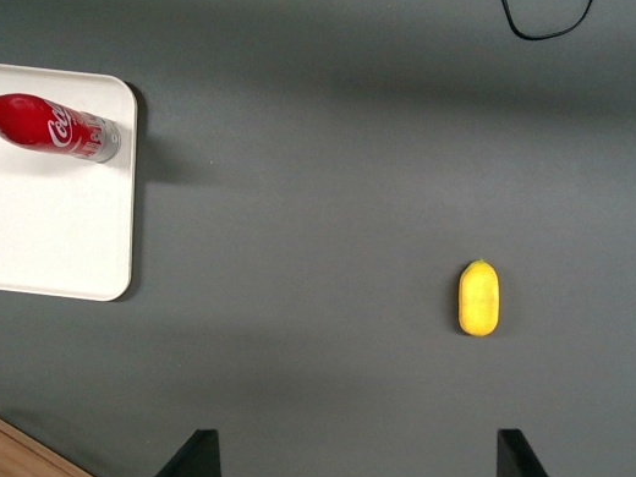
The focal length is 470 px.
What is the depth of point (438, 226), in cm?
56.3
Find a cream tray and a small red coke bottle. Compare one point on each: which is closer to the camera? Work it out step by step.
Cream tray: at (59, 228), depth ≈ 57.3 cm
Small red coke bottle: at (50, 126), depth ≈ 45.4 cm
Compare the depths: 45.4 < 57.3
Answer: small red coke bottle
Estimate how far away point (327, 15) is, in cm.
53.4
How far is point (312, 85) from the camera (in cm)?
54.5
